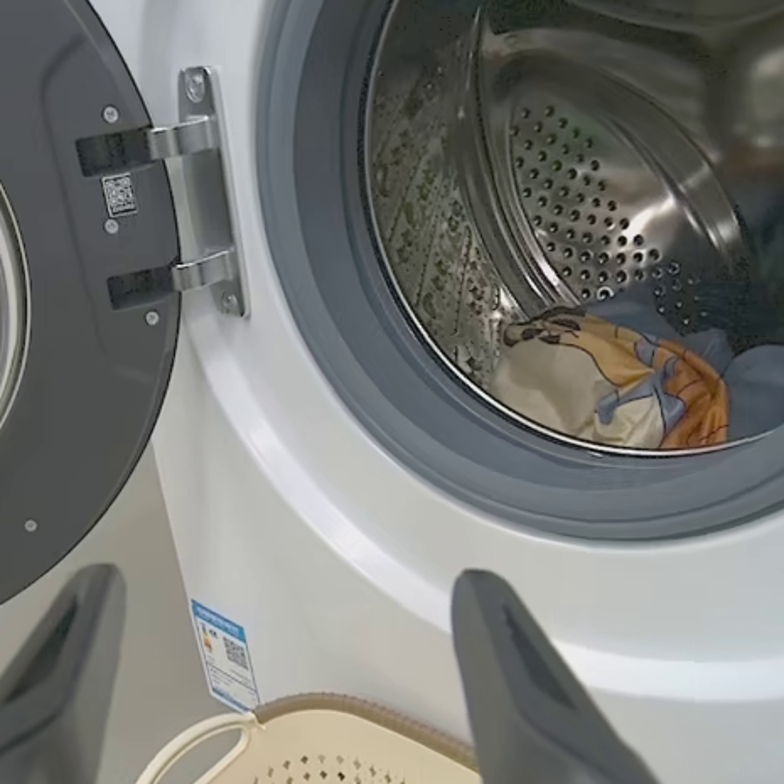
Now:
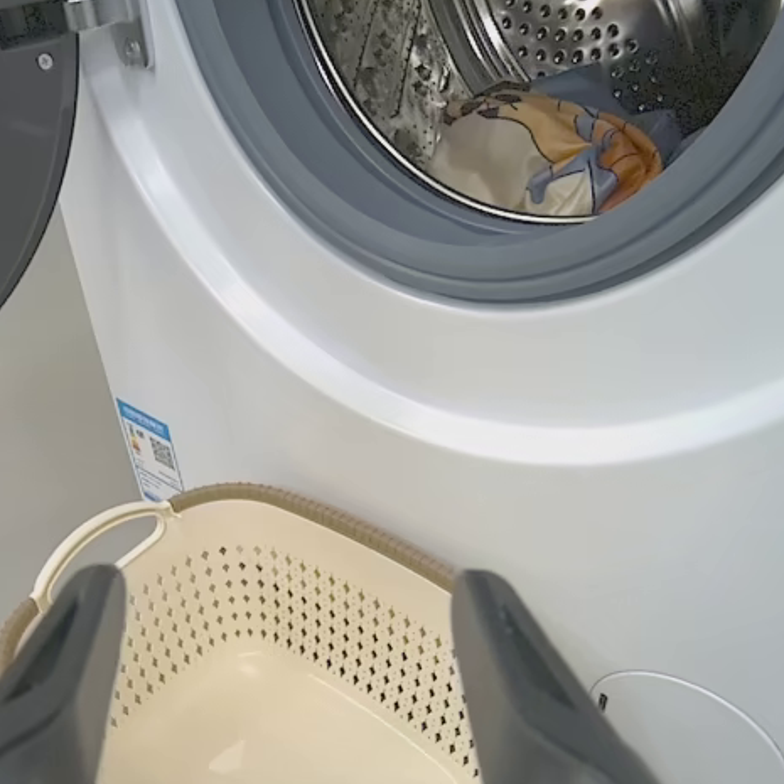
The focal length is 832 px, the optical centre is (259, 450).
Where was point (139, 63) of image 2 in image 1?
[235, 312]
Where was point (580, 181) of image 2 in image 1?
[649, 406]
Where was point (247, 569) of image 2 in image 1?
[328, 777]
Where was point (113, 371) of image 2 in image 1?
[190, 574]
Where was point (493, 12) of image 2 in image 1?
[538, 238]
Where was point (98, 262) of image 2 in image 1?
[180, 477]
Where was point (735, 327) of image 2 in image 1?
out of view
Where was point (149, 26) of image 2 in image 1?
[246, 281]
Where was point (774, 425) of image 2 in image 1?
out of view
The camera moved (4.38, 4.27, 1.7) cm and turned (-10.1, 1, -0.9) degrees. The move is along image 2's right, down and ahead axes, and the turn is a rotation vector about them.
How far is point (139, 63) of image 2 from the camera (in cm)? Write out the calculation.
Same point in image 1: (235, 312)
Lens distortion: small
Without the rotation = (235, 312) rotated by (10.1, -1, 0.9) degrees = (222, 154)
Parallax in y = 154 - 63 = 91 px
Pixels from centre = 154 - 450 = -296 px
Depth = (focal length × move down - pixels from centre × move ahead) / parallax = (832 × 4.27 - (-296) × 1.7) / 91 = (3552.64 - (-503.2)) / 91 = 4055.84 / 91 = 44.6 cm
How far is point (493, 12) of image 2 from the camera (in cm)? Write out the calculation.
Same point in image 1: (538, 238)
Lens distortion: small
Without the rotation = (538, 238) rotated by (10.1, -1, 0.9) degrees = (544, 79)
Parallax in y = 79 - 12 = 67 px
Pixels from centre = 79 - 450 = -371 px
Depth = (focal length × move down - pixels from centre × move ahead) / parallax = (832 × 4.27 - (-371) × 1.7) / 67 = (3552.64 - (-630.7)) / 67 = 4183.34 / 67 = 62.4 cm
